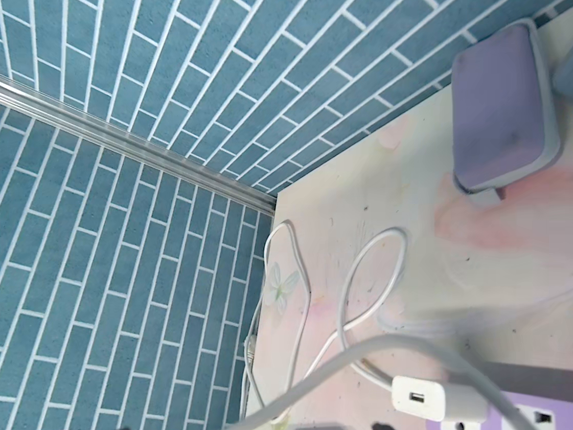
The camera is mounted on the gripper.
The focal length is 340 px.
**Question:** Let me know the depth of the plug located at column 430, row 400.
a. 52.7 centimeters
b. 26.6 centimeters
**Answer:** b

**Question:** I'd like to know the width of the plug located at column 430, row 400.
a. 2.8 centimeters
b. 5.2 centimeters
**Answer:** a

